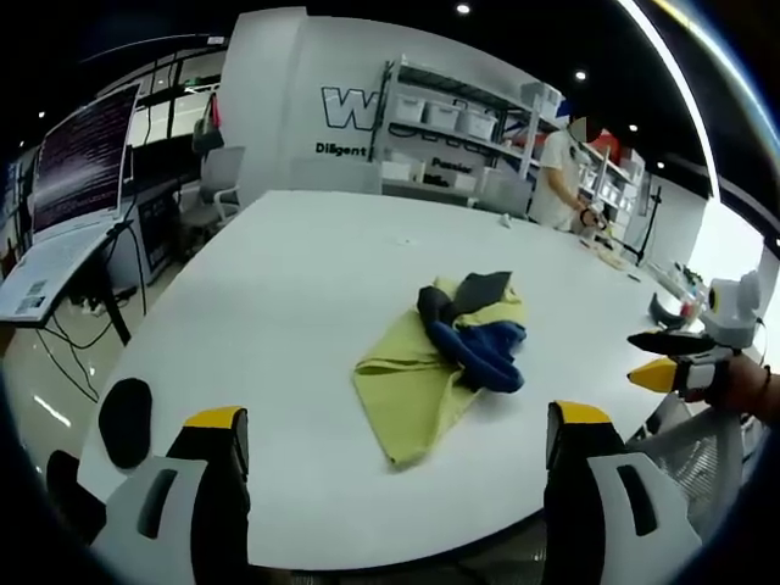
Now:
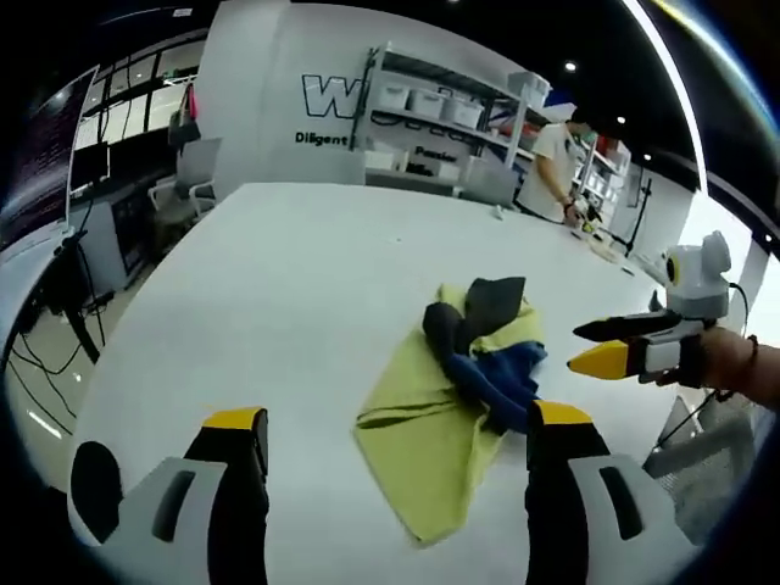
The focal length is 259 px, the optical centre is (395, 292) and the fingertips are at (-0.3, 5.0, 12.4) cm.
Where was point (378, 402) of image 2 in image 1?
[375, 355]
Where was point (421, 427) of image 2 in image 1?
[406, 378]
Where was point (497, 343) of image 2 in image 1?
[477, 319]
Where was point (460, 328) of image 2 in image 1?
[446, 307]
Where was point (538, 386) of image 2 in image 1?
[514, 359]
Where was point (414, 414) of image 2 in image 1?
[403, 368]
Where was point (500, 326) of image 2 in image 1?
[481, 307]
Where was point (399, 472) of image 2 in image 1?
[384, 407]
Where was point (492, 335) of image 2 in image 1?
[474, 314]
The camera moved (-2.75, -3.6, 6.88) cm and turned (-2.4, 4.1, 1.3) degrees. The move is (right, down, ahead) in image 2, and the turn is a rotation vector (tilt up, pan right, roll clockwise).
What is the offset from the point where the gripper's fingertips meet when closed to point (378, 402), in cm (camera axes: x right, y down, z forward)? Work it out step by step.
Same point in image 1: (375, 355)
Lens distortion: too large to triangulate
Depth by eye ≈ 21.4 cm
Right of the camera ≈ -1.5 cm
Down from the camera ≈ 9.7 cm
Offset = (right, down, depth) − fingertips = (-1.5, 9.7, 21.4) − (-0.3, 5.0, 12.4) = (-1.2, 4.7, 9.0) cm
Would the fingertips close on that exact spot? no
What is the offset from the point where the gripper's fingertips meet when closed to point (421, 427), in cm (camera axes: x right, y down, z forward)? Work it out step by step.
Same point in image 1: (406, 378)
Lens distortion: too large to triangulate
Depth by eye ≈ 20.1 cm
Right of the camera ≈ 2.2 cm
Down from the camera ≈ 11.6 cm
Offset = (right, down, depth) − fingertips = (2.2, 11.6, 20.1) − (-0.3, 5.0, 12.4) = (2.5, 6.6, 7.7) cm
Would the fingertips close on that exact spot? no
